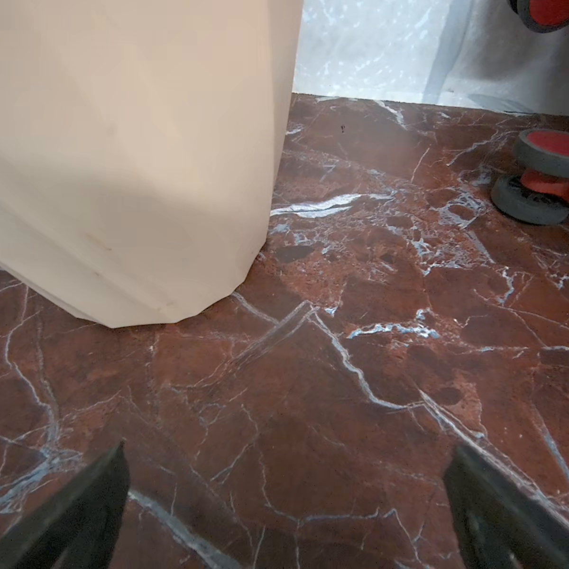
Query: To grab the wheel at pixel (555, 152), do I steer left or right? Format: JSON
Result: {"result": "right"}
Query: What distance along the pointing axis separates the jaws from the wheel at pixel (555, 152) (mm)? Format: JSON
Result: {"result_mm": 169}
